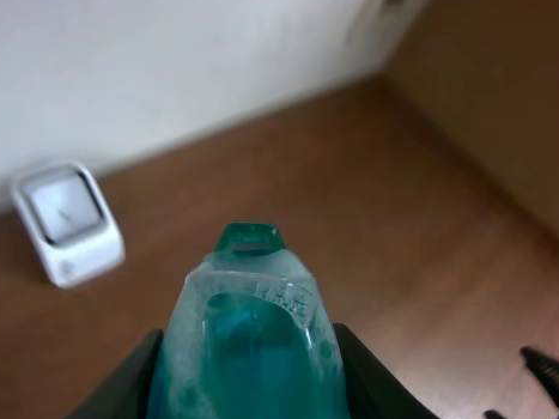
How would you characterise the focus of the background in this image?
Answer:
The background is noticeably blurred.
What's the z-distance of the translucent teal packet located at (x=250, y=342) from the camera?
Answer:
approximately 7.5 centimetres
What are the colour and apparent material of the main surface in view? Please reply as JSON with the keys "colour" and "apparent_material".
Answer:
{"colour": "brown", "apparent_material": "wood"}
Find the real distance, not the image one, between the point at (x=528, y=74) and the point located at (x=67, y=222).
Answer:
approximately 81.9 centimetres
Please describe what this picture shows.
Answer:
A translucent teal item is held close to the camera between dark gripper fingers, above a brown surface on which a small white device stands near a pale wall.
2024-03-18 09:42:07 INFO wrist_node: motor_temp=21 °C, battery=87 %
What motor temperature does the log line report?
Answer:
The log line reports a motor temperature of 21 °C.
